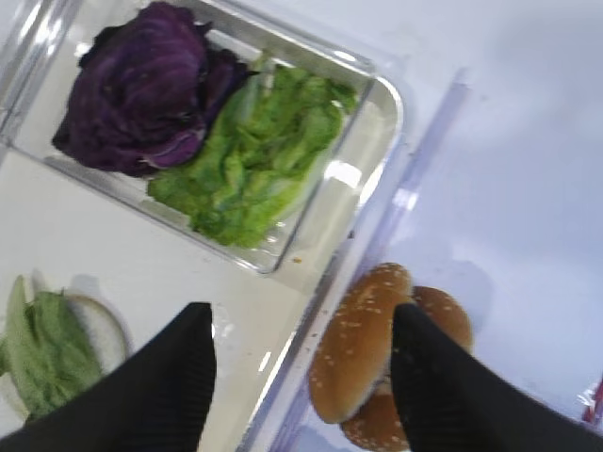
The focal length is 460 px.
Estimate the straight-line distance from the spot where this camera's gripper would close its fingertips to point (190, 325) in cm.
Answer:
3.2

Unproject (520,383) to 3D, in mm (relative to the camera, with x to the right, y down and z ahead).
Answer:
(138, 110, 296)

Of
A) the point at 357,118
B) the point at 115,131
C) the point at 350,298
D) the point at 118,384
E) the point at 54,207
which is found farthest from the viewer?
the point at 54,207

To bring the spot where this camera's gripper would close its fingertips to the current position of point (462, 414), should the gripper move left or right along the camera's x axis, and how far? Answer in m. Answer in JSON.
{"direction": "right", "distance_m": 0.025}

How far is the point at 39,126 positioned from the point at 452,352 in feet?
1.097

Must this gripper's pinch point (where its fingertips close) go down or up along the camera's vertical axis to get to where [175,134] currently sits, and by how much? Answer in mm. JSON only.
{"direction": "up", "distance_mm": 80}

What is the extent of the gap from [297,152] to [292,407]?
0.169 metres

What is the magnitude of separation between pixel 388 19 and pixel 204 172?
0.158 meters

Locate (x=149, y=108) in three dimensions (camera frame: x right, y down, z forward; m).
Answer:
(-0.094, -0.062, 0.280)

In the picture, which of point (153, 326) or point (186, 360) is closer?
point (186, 360)

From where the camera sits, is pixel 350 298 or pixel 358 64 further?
pixel 358 64

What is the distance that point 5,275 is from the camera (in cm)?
32.9

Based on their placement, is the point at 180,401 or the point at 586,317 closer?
the point at 180,401

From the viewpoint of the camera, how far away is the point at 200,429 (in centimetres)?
10.7

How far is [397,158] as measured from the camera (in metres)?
0.305

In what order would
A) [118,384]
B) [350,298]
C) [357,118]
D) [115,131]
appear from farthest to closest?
1. [357,118]
2. [115,131]
3. [350,298]
4. [118,384]

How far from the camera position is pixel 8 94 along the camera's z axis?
321mm

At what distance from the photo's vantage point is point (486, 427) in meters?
0.067

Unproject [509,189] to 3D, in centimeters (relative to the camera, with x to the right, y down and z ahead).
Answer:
(13.2, -1.4, 29.9)

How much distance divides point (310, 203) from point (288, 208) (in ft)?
0.053

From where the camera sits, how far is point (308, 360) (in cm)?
30.8

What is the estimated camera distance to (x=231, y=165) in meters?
0.290

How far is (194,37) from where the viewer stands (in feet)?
0.921

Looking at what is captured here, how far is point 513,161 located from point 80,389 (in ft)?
1.022

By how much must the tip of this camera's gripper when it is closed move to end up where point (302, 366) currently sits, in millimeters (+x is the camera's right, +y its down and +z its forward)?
(-1, 71, 189)

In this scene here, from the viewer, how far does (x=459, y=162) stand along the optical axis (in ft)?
0.990
